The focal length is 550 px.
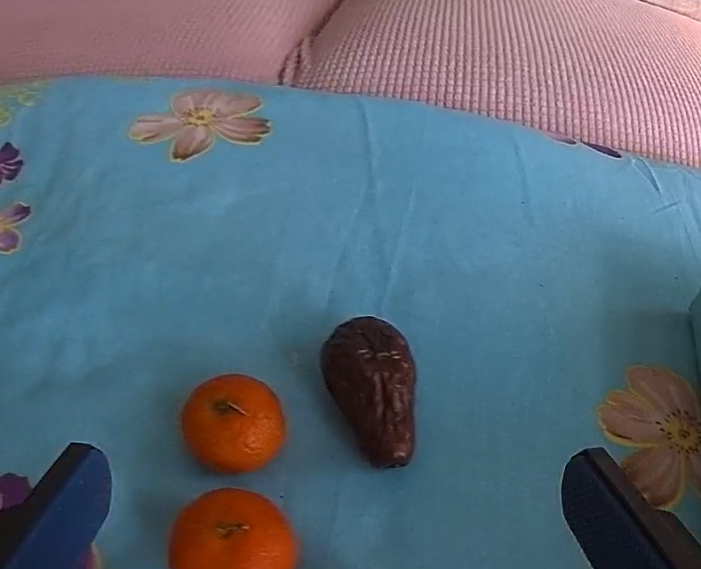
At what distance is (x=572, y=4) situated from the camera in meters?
0.523

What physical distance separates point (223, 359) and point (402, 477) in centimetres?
8.4

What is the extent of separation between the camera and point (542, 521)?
173 millimetres

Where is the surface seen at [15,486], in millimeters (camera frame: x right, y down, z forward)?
(-124, 75, 165)

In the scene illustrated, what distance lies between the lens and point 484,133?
0.327m

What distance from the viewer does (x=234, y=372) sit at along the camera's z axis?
0.209m

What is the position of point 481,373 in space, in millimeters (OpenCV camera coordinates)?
(53, 36, 216)

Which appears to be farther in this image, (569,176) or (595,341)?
(569,176)

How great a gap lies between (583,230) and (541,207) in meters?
0.027

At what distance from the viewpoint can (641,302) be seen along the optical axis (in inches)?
9.68

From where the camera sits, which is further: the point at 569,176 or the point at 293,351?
the point at 569,176

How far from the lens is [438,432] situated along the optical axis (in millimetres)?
197

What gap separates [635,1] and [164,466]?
2.371ft

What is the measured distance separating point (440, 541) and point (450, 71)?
0.352 m

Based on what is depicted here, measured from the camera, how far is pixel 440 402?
20.6 cm

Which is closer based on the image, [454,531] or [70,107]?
[454,531]

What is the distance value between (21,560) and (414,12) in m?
0.534

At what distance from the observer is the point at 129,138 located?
307 millimetres

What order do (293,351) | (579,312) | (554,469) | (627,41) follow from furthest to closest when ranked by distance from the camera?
(627,41) > (579,312) > (293,351) > (554,469)

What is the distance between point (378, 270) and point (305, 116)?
133 mm

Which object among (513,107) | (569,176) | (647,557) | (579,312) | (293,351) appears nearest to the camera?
(647,557)

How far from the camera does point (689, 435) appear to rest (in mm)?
198

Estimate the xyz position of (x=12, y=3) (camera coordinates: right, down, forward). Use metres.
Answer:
(-0.416, -0.353, 0.516)
